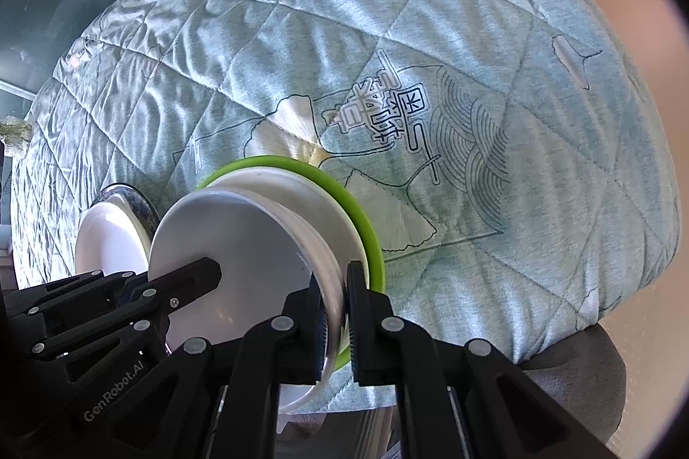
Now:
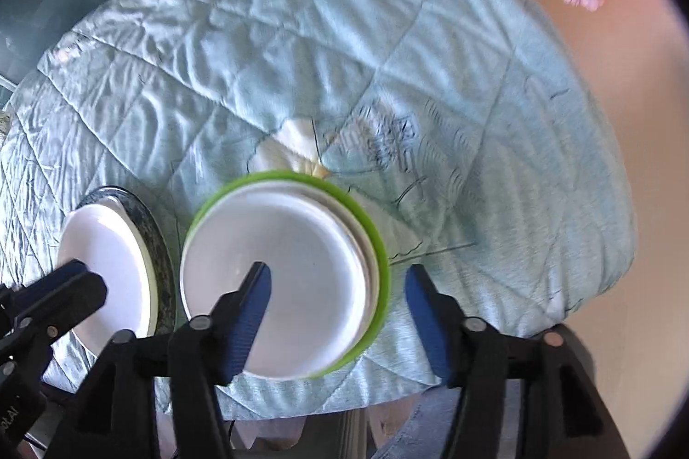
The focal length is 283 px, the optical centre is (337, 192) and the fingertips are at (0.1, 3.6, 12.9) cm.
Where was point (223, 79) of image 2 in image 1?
[219, 65]
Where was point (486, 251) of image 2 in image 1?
[511, 241]
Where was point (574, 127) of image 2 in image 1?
[611, 95]
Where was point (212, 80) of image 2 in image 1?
[208, 67]
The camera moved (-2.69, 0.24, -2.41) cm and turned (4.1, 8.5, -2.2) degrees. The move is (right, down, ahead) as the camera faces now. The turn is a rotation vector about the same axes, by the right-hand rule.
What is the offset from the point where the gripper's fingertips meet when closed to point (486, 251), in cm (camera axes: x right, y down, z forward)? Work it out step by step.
Match in image 1: (511, 241)
Lens distortion: too large to triangulate
Depth by eye ≈ 19.3 cm
Right of the camera ≈ 11.4 cm
Down from the camera ≈ 4.5 cm
From the fingertips = (right, down, depth) - fingertips = (11.4, 4.5, 19.3) - (0.1, 3.6, 12.9) = (11.3, 0.9, 6.4) cm
Is that point where the fingertips would close? no
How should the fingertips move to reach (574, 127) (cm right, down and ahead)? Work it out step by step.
Match in image 1: (611, 95)
Lens distortion: too large to triangulate
Depth by eye ≈ 20.0 cm
Right of the camera ≈ 23.5 cm
Down from the camera ≈ -6.5 cm
From the fingertips = (right, down, depth) - fingertips = (23.5, -6.5, 20.0) - (0.1, 3.6, 12.9) = (23.4, -10.1, 7.1) cm
Is that point where the fingertips would close? no
